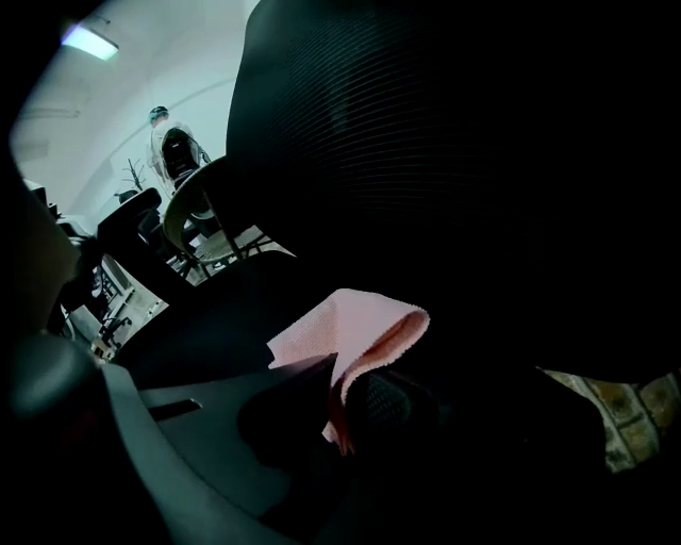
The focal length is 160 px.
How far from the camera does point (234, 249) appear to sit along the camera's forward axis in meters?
0.53

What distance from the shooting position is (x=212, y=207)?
1.301 ft

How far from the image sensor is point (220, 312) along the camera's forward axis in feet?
0.63

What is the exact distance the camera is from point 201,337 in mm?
165

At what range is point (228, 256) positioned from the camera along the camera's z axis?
1.833 feet

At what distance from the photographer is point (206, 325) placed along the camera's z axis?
0.582 feet

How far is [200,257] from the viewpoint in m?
0.57
